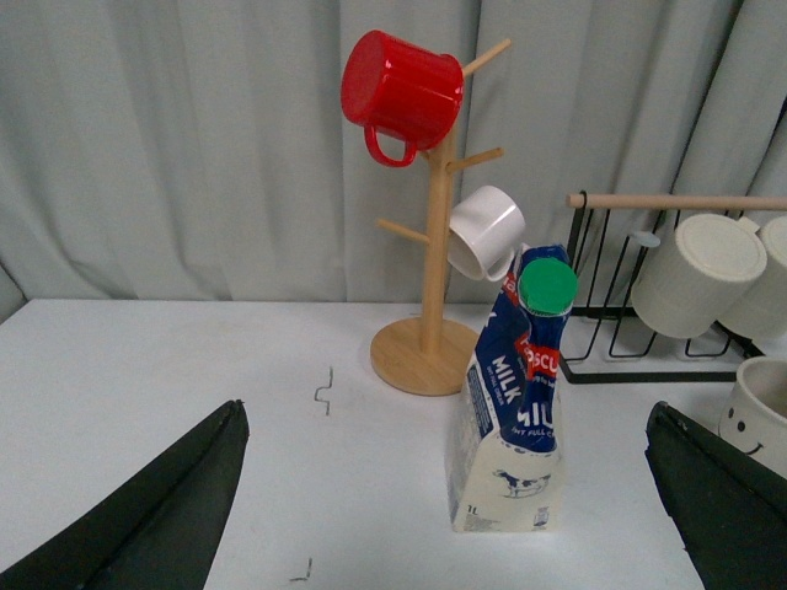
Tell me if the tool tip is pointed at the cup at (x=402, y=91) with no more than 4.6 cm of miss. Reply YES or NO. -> YES
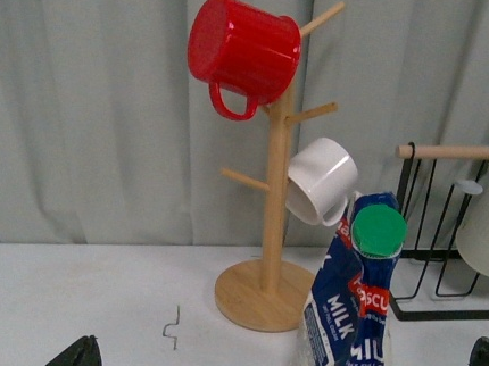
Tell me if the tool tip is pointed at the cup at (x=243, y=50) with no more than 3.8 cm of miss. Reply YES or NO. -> YES
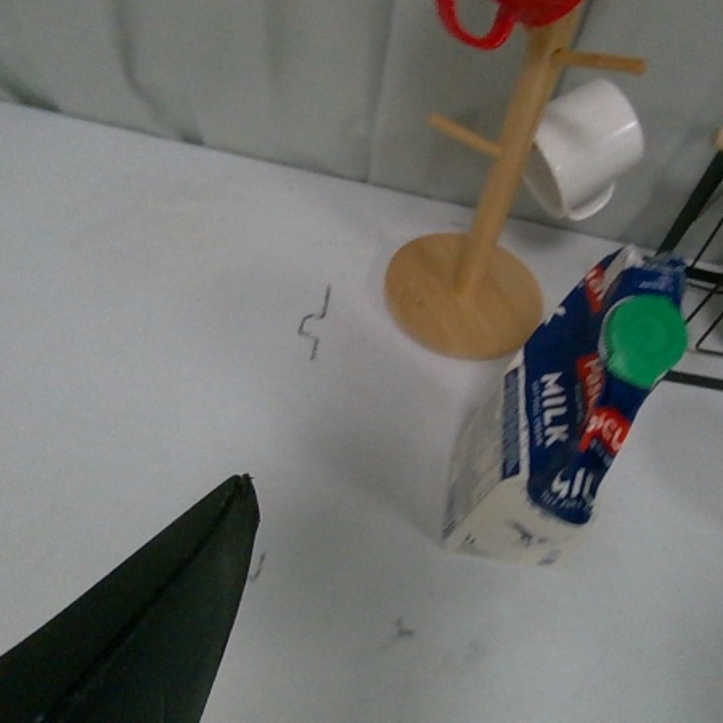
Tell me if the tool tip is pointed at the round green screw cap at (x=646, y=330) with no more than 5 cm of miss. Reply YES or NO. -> NO
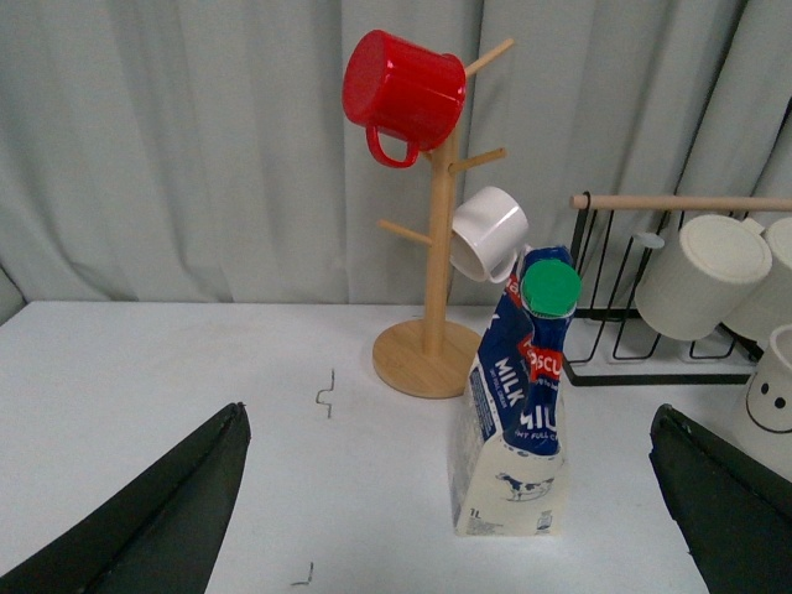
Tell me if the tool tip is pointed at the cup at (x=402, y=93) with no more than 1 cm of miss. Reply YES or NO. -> NO
